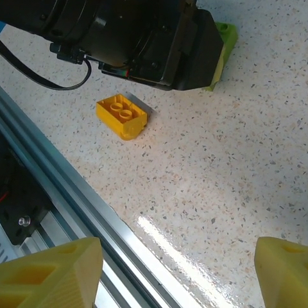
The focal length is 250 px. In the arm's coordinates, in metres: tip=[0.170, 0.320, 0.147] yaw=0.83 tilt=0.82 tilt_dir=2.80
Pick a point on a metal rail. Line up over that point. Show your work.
Metal rail: pixel (65, 193)
Going straight down, the gripper lands at: (238, 238)
Gap right in the image ≈ -0.204 m
Gap up in the image ≈ 0.049 m
Image right, in the arm's axes = (cos(yaw), sin(yaw)) = (cos(0.83), sin(0.83)) = (0.675, 0.738)
Image up, in the arm's axes = (-sin(yaw), cos(yaw)) = (-0.738, 0.675)
Move = gap right * image right + gap up * image up = -0.204 * (0.675, 0.738) + 0.049 * (-0.738, 0.675) = (-0.174, -0.117) m
Target = tip + move = (0.170, 0.320) + (-0.174, -0.117) = (-0.004, 0.203) m
Length of the move = sqrt((-0.174)^2 + (-0.117)^2) = 0.210 m
Already lined up (within 0.02 m)? 0.210 >= 0.02, so no
